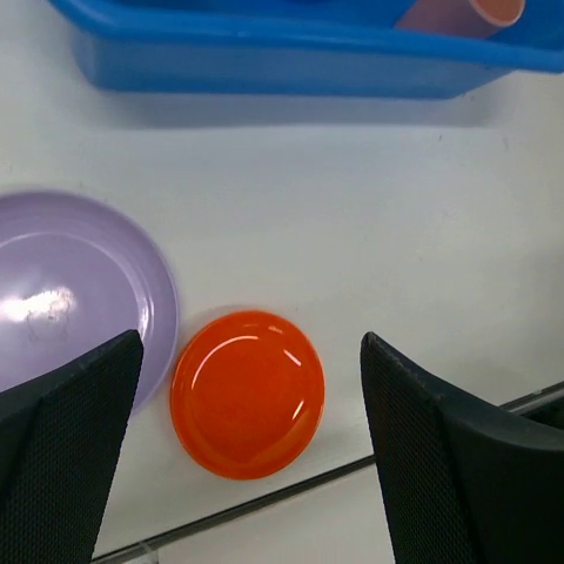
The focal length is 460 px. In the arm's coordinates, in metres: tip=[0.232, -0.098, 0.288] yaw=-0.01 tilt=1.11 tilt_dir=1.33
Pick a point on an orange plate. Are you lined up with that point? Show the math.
Orange plate: at (247, 388)
Spot straight below the gripper: (127, 356)
Gap right in the picture ≈ 0.108 m
Gap up in the picture ≈ -0.026 m
Picture right, in the arm's axes = (cos(yaw), sin(yaw)) = (cos(-0.01), sin(-0.01)) = (1.000, -0.010)
Picture up, in the arm's axes = (-sin(yaw), cos(yaw)) = (0.010, 1.000)
Move = gap right × picture right + gap up × picture up = 0.108 × (1.000, -0.010) + (-0.026) × (0.010, 1.000) = (0.108, -0.027) m
New position = tip + move = (0.232, -0.098) + (0.108, -0.027) = (0.340, -0.125) m
Length of the move = √(0.108² + (-0.027)²) = 0.111 m
Lined up (within 0.02 m)? 0.111 ≥ 0.02, so no
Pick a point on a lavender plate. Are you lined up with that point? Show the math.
Lavender plate: at (27, 279)
Spot straight below the gripper: (127, 356)
Gap right in the picture ≈ -0.082 m
Gap up in the picture ≈ 0.059 m
Picture right, in the arm's axes = (cos(yaw), sin(yaw)) = (cos(-0.01), sin(-0.01)) = (1.000, -0.010)
Picture up, in the arm's axes = (-sin(yaw), cos(yaw)) = (0.010, 1.000)
Move = gap right × picture right + gap up × picture up = -0.082 × (1.000, -0.010) + 0.059 × (0.010, 1.000) = (-0.081, 0.060) m
New position = tip + move = (0.232, -0.098) + (-0.081, 0.060) = (0.151, -0.038) m
Length of the move = √((-0.081)² + 0.060²) = 0.101 m
Lined up (within 0.02 m)? 0.101 ≥ 0.02, so no
